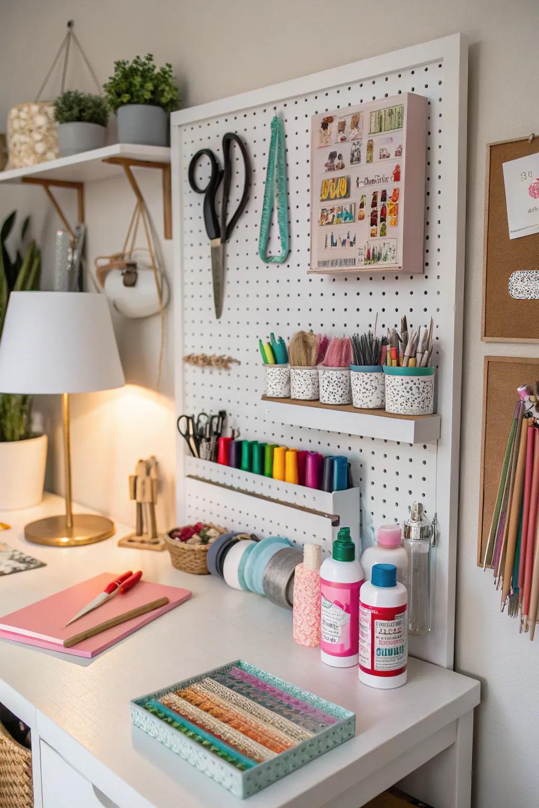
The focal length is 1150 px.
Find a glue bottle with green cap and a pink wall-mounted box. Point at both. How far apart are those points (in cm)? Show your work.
Glue bottle with green cap: pixel (341, 604), depth ≈ 138.4 cm
Pink wall-mounted box: pixel (368, 187), depth ≈ 141.1 cm
Difference in the image plane ≈ 50.6 cm
Depth difference = 141.1 − 138.4 = 2.7 cm
Straight-line distance = √(difference in the image plane² + depth difference²) = √(50.6² + 2.7²) = 50.7 cm
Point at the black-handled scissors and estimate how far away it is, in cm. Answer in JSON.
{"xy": [210, 206], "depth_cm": 167.9}
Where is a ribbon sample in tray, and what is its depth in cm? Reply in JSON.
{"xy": [242, 725], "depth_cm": 124.4}
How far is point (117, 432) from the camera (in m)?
2.06
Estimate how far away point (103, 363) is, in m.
1.83
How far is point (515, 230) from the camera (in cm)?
133.3
